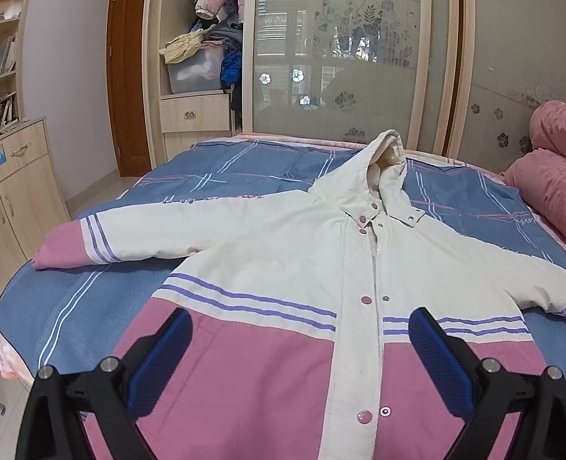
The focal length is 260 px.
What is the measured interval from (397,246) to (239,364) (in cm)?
33.4

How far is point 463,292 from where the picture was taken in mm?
325

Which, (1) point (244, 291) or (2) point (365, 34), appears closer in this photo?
(1) point (244, 291)

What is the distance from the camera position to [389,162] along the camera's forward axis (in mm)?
684

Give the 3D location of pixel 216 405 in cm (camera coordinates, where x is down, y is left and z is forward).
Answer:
(16.3, 6.5, 20.3)

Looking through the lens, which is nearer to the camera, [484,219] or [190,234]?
[190,234]

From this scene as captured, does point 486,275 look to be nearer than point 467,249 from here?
Yes

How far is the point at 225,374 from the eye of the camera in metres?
0.229

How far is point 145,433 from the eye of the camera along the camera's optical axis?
16.8 centimetres

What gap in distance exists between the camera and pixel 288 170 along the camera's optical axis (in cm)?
71.5

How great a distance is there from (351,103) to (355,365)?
1090mm

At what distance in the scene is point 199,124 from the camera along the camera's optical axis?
128.1 centimetres

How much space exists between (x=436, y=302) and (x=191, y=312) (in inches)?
12.82

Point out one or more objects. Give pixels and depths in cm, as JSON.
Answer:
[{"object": "blue plaid blanket", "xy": [83, 305], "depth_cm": 29.5}, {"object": "sliding-door wardrobe", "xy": [342, 56], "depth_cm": 94.2}]

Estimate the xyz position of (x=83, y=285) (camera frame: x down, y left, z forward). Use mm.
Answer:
(85, 318, 325)

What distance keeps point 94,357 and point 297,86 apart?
1176mm

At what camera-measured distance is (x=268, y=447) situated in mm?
179

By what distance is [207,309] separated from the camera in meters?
0.292
